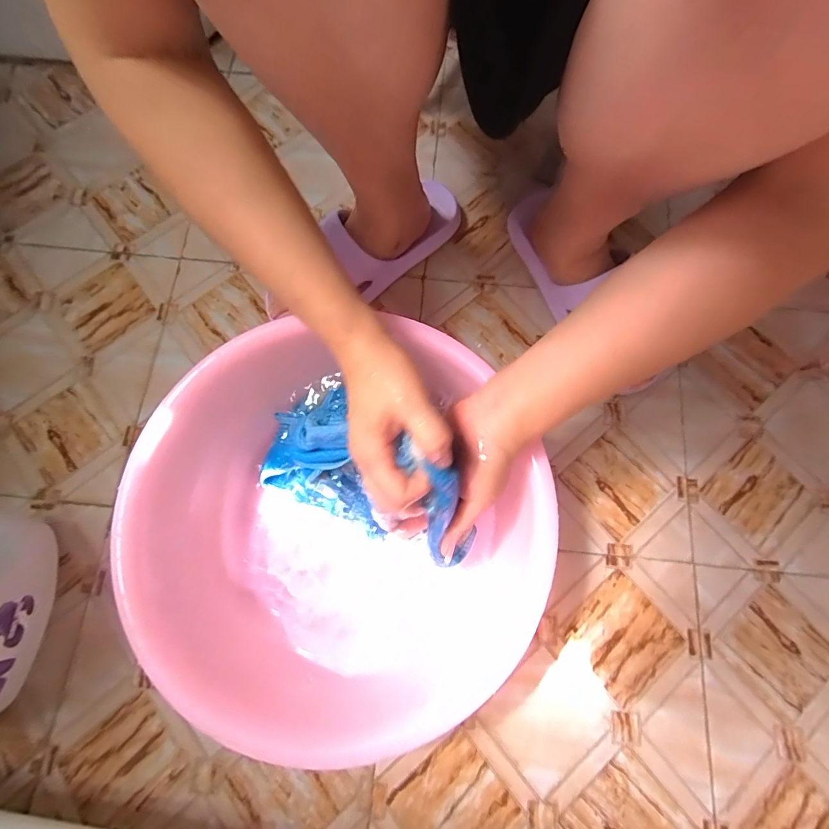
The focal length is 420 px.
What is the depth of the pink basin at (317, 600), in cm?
37.7
